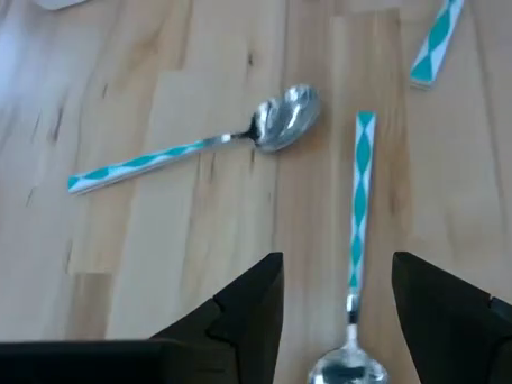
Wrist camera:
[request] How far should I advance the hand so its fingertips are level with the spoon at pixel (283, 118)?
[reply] Approximately 12.1 centimetres.
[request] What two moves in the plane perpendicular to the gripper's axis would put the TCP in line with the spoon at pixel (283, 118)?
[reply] Left by 2.4 centimetres, then up by 3.1 centimetres.
